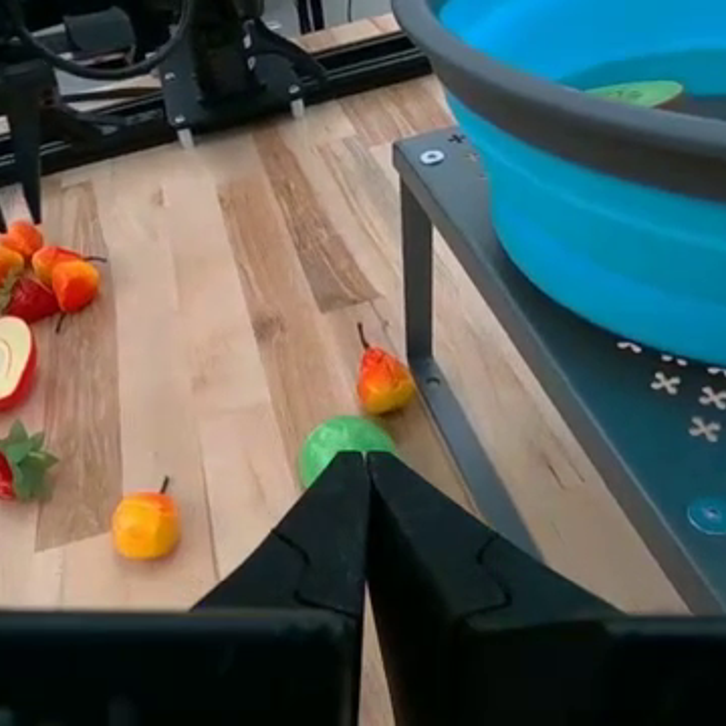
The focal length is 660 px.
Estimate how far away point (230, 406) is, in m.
0.38
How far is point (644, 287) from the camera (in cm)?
14.9
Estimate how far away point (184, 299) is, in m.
0.45
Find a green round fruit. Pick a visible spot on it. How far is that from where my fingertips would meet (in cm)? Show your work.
Where the fingertips would meet: pixel (369, 479), depth ≈ 10.9 cm
Green round fruit: pixel (349, 432), depth ≈ 32.1 cm
Forward = object depth − fingertip depth = 32.1 − 10.9 = 21.2 cm
Right of the fingertips ≈ 1.1 cm
Down from the fingertips ≈ 1.3 cm
Straight-line distance = √(forward² + right² + down²) = √(21.2² + 1.1² + 1.3²) = 21.3 cm
